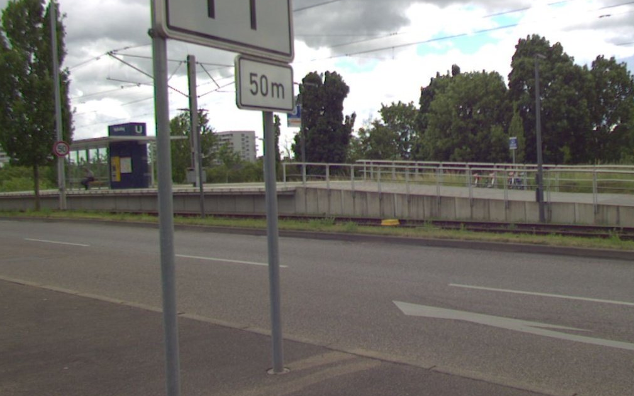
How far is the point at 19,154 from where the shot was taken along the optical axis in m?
26.3

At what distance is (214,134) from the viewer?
5468cm

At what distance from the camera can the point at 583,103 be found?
41147mm

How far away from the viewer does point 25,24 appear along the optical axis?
89.7ft

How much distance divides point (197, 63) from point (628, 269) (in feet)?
87.3

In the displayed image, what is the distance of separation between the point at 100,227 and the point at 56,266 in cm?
852

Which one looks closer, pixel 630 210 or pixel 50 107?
pixel 630 210

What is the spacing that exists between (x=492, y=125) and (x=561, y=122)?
15.1ft

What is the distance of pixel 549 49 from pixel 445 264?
129 feet

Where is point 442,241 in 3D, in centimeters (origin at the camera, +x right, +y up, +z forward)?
(243, -81, 1191)

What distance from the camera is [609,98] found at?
1724 inches

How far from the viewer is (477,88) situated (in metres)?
42.8

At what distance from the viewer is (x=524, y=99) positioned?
41.7m

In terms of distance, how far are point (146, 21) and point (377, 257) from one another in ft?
26.1

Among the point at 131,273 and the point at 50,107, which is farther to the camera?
the point at 50,107

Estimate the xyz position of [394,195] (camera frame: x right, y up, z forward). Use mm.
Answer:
(2637, 73, 21122)

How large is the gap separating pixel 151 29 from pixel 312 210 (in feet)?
67.0

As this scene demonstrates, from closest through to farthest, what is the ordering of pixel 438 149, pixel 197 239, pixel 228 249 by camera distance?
pixel 228 249, pixel 197 239, pixel 438 149

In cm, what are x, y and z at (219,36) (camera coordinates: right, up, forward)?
(-57, 94, 378)

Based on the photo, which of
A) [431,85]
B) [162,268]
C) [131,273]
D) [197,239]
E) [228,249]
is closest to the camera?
[131,273]

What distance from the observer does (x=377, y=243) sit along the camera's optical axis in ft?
42.2

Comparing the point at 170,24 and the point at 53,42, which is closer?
the point at 170,24

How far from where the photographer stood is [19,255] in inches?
522
